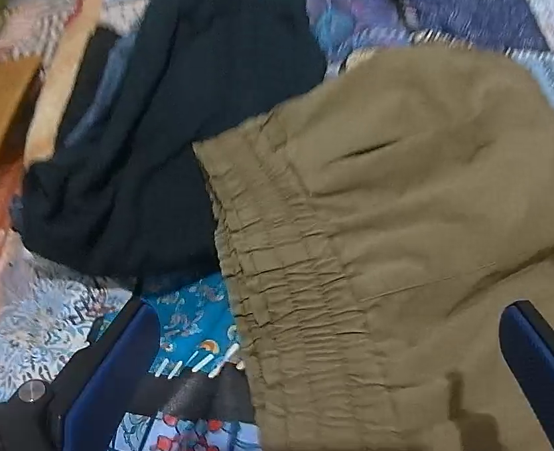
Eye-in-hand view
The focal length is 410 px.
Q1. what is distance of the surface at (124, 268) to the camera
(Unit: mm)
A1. 305

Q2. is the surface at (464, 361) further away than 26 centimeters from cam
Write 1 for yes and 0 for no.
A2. 0

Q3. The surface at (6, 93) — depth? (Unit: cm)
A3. 50.8

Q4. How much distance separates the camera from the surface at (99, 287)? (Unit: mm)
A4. 322

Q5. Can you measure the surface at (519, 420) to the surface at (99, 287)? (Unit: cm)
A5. 31.3

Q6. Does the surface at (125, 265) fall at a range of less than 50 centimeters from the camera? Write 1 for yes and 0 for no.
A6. 1

